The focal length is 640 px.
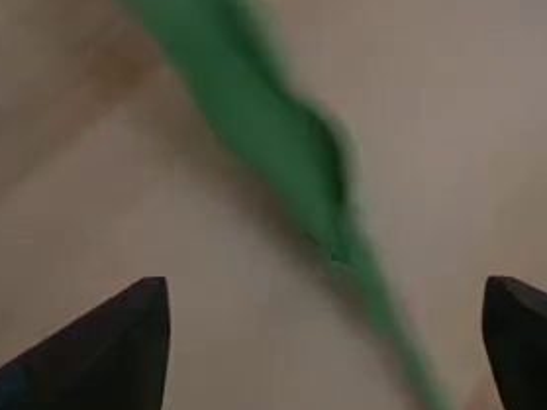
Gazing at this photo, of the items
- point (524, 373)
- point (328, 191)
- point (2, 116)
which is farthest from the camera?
point (328, 191)

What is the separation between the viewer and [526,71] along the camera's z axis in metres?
0.179

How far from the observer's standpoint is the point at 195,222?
5.55 inches

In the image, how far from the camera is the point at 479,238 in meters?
0.166

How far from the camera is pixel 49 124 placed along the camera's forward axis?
133 millimetres

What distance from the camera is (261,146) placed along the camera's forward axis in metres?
0.147

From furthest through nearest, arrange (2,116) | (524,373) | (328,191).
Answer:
(328,191) > (2,116) > (524,373)

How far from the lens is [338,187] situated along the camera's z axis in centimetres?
15.2

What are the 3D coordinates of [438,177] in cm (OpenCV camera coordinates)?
(4.3, -0.7, 16.4)

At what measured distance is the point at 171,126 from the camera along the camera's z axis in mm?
142

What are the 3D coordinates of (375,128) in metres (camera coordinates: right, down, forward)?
(0.026, -0.019, 0.160)

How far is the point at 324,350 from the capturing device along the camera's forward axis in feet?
0.485

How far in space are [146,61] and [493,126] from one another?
0.309 ft

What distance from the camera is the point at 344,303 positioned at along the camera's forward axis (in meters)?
0.151

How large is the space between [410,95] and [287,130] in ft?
0.123

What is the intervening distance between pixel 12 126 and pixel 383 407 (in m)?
0.104

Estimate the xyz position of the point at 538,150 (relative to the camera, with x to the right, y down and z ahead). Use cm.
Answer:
(7.4, -1.5, 17.7)

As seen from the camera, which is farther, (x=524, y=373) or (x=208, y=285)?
(x=208, y=285)

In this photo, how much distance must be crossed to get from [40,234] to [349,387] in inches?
3.05

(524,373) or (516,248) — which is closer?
(524,373)

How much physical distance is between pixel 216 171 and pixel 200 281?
25 millimetres
